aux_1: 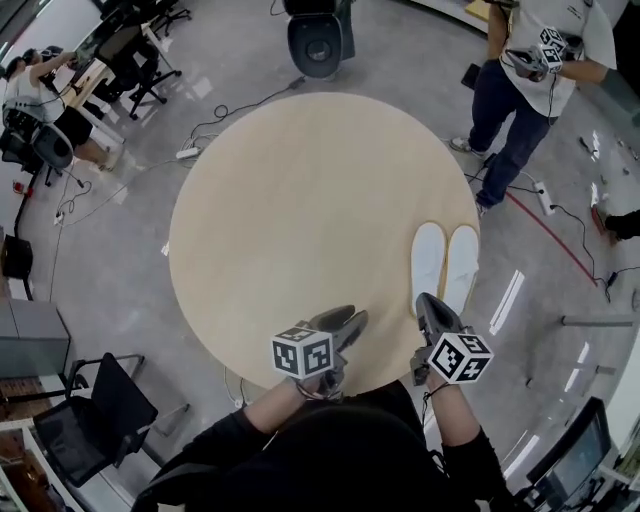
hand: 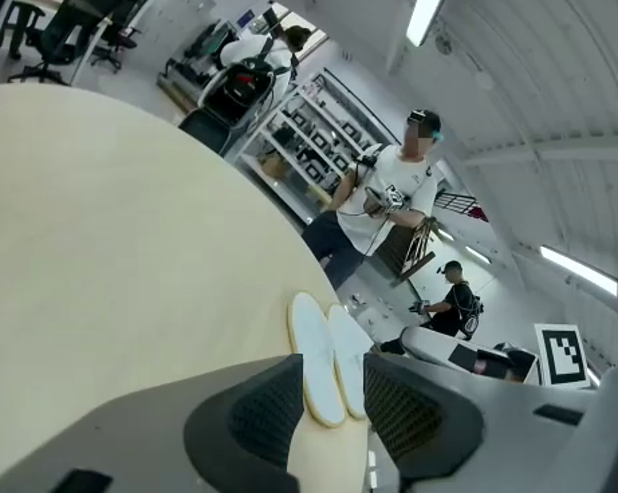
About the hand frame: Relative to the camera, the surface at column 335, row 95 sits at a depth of nine feet.
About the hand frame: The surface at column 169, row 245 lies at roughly one foot from the camera.
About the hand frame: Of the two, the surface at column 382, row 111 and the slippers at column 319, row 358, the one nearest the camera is the slippers at column 319, row 358.
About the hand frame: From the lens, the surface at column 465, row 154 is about nine feet away.
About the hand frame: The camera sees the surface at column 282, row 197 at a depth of ten feet.
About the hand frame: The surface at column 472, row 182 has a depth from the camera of nine feet.
